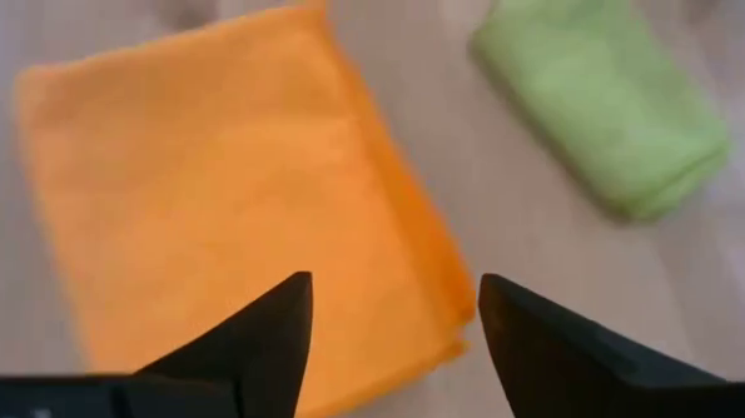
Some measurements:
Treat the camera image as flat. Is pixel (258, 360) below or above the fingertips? Below
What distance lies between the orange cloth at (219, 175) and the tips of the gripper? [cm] 13.7 centimeters
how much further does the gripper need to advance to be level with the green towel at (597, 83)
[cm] 16.5 centimeters
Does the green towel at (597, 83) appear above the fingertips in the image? Yes
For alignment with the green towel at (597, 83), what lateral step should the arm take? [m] Right by 0.131 meters
